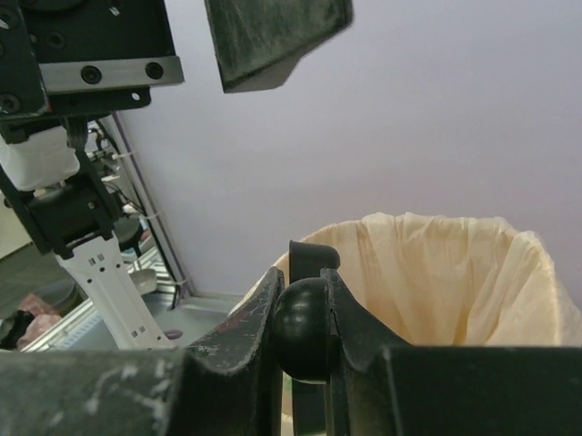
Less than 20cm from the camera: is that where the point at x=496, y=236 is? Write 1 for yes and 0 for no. 0
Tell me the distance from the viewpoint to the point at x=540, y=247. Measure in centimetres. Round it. Estimated at 31cm.
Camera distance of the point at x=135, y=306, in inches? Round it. 20in from the camera.
